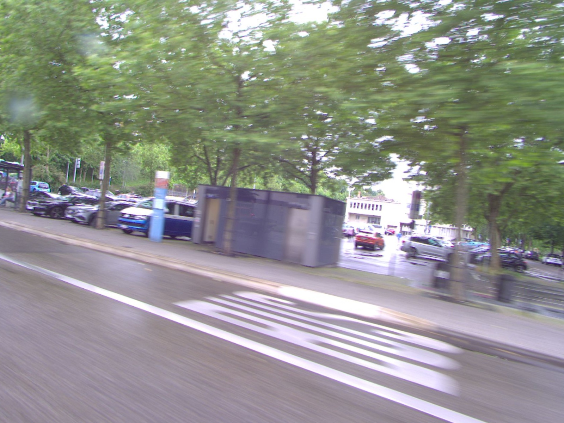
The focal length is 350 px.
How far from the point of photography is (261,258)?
13.5 meters

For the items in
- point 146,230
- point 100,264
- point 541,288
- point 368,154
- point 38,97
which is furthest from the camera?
point 541,288

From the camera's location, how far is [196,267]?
8.84 metres

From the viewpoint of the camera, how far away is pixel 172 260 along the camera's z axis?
9306 millimetres

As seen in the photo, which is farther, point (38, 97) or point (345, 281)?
point (38, 97)

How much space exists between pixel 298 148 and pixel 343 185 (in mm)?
17735

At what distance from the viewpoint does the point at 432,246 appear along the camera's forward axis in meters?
28.3

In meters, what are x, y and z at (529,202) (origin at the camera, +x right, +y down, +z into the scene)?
(19.47, -0.65, 28.23)

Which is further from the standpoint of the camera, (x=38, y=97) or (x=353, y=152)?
(x=38, y=97)

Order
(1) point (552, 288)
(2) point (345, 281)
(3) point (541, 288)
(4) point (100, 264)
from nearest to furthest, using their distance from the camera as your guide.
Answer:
1. (4) point (100, 264)
2. (2) point (345, 281)
3. (3) point (541, 288)
4. (1) point (552, 288)

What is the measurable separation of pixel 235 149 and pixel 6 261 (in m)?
7.81

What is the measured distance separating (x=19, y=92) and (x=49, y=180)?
38.0 m

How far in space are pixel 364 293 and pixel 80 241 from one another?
909 cm

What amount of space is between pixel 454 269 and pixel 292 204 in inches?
241

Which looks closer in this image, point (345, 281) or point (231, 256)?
point (345, 281)

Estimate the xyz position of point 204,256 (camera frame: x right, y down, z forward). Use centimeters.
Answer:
(-255, 142, 1133)

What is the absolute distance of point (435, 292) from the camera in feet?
39.1

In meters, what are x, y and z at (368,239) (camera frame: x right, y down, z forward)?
(7.21, 2.29, 29.23)

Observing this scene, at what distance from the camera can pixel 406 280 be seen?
46.4 feet

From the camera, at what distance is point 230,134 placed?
9609 mm

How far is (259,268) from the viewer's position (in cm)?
1009

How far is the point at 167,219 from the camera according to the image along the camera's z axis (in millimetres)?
16299

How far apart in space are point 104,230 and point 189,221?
402cm
